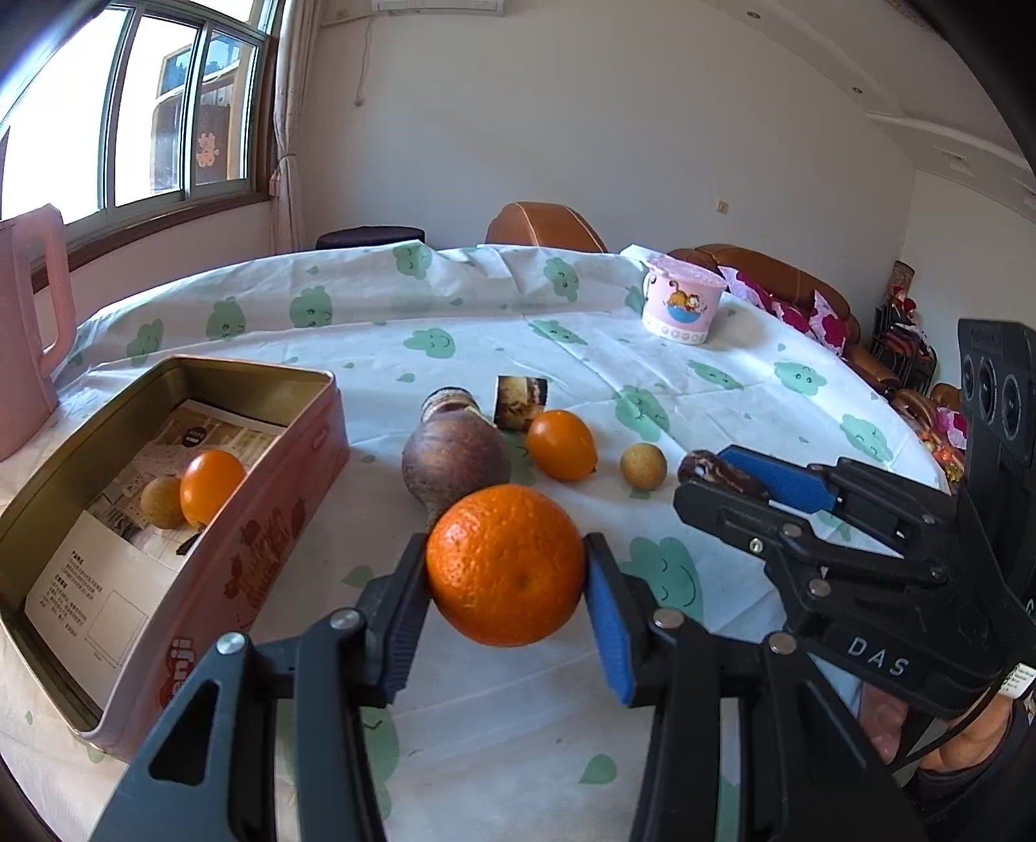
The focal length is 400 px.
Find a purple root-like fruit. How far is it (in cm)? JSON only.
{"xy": [454, 464], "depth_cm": 15.9}
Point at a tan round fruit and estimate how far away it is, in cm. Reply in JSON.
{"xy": [643, 465], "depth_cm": 20.5}
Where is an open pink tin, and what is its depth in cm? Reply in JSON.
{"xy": [259, 519], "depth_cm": 12.8}
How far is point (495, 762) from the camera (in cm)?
9.7
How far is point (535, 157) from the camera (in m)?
1.960
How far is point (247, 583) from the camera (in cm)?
12.0
